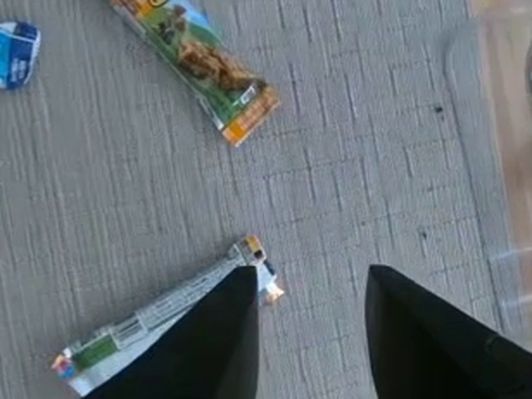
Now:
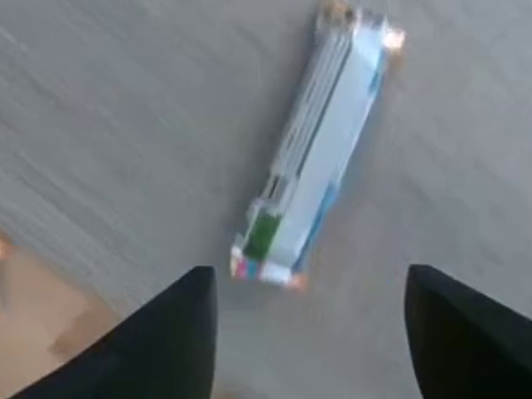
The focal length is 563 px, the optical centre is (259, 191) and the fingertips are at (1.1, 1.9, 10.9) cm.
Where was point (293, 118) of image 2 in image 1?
[175, 291]
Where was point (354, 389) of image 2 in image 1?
out of view
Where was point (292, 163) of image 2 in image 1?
[151, 320]
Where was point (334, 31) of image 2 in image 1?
[242, 256]
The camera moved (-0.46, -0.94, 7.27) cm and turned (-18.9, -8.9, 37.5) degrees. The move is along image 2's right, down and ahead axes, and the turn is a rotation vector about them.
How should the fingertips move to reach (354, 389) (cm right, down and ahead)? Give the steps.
Match in image 1: out of view, so can't triangulate
Depth: about 29.8 cm
Right of the camera = (x - centre x) * depth / focal length = (354 - 259) * 29.8 / 563 = 5.0 cm
Down from the camera = (y - centre y) * depth / focal length = (389 - 191) * 29.8 / 563 = 10.5 cm
From the fingertips = (right, down, depth) - fingertips = (5.0, 10.5, 29.8) - (1.1, 1.9, 10.9) = (3.9, 8.6, 18.9) cm
Between the fingers? no
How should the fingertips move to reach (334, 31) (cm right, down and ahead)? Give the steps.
Match in image 1: (242, 256)
Lens distortion: small
Corrected for the turn = (242, 256) rotated by (18.9, 8.9, -37.5) degrees = (309, 49)
Parallax in x = 309 - 334 = -25 px
Pixels from centre = 309 - 259 = 50 px
Depth = (focal length * move right - pixels from centre * move ahead) / parallax = (563 * (-0.46) - 50 * 7.27) / (-25) = (-258.98 - 363.5) / (-25) = -622.48 / (-25) = 24.9 cm
Right of the camera = (x - centre x) * depth / focal length = (334 - 259) * 24.9 / 563 = 3.3 cm
Down from the camera = (y - centre y) * depth / focal length = (31 - 191) * 24.9 / 563 = -7.1 cm
From the fingertips = (right, down, depth) - fingertips = (3.3, -7.1, 24.9) - (1.1, 1.9, 10.9) = (2.2, -9.0, 14.0) cm
Between the fingers? no
